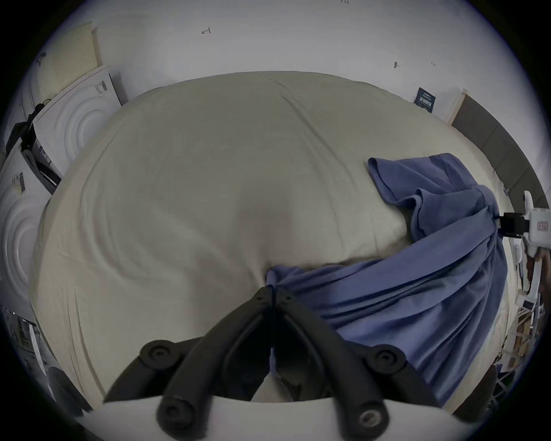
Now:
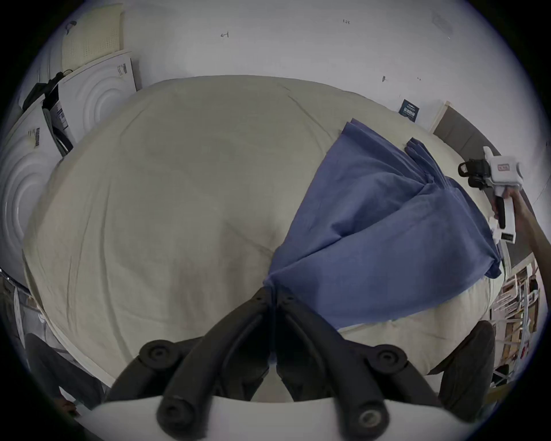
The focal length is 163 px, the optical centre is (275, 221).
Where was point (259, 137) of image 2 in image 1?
[224, 202]
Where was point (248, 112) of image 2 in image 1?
[217, 138]
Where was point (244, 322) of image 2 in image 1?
on the gripper
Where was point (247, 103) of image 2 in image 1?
[221, 119]
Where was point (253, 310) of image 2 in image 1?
on the gripper
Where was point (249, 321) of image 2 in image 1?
on the gripper
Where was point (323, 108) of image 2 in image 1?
[333, 113]
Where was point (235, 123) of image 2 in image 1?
[193, 168]
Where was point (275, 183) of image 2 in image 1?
hidden
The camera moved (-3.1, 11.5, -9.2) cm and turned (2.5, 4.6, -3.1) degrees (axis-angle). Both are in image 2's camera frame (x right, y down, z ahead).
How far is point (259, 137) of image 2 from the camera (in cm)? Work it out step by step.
Match in image 1: (224, 202)
Lens distortion: too large to triangulate
Depth by eye: about 22.7 cm
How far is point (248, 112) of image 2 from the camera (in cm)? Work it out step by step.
Match in image 1: (217, 138)
Lens distortion: too large to triangulate
Depth by eye: about 28.0 cm
